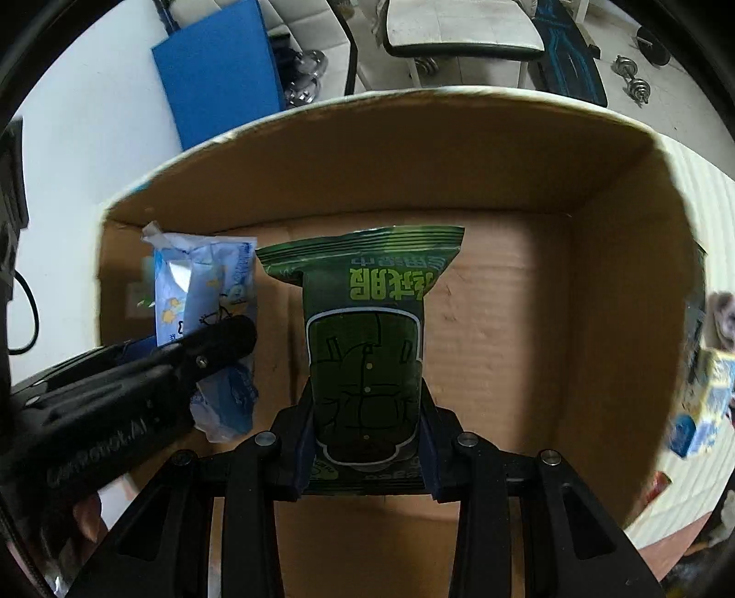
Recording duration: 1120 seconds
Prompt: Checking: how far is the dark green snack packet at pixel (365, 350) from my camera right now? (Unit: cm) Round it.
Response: 9 cm.

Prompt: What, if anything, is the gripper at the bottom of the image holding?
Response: A dark green packet.

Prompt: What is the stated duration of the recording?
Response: The stated duration is 1120 seconds.

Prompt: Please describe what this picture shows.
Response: The picture shows a robotic gripper holding a packet over an open cardboard box that also contains another packet, with chairs and other items visible in the background.

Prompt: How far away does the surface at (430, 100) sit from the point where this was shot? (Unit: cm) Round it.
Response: 7 cm.

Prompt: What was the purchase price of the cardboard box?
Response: The photo cannot show that.

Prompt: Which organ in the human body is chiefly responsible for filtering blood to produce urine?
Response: The kidney.

